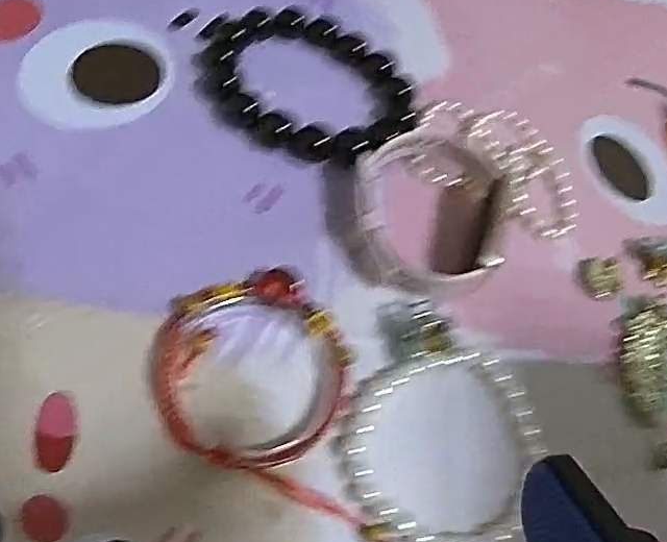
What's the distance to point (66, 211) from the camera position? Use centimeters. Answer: roughly 21.5cm
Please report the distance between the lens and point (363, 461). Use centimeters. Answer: roughly 20.0cm
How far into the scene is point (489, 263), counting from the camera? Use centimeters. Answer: roughly 22.4cm
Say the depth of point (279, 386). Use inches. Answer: roughly 8.1in
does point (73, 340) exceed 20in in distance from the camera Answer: no
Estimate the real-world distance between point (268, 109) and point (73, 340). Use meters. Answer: roughly 0.125m
